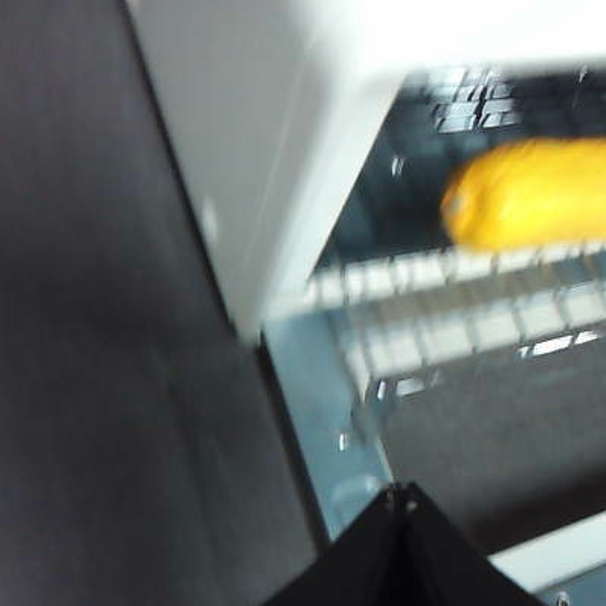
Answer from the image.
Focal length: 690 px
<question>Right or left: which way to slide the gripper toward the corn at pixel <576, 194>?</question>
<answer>right</answer>
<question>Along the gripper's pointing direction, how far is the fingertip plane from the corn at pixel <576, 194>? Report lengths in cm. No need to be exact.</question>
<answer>~17cm</answer>
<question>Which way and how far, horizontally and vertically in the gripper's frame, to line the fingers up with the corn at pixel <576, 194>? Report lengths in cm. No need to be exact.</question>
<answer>7cm to the right; 4cm up</answer>
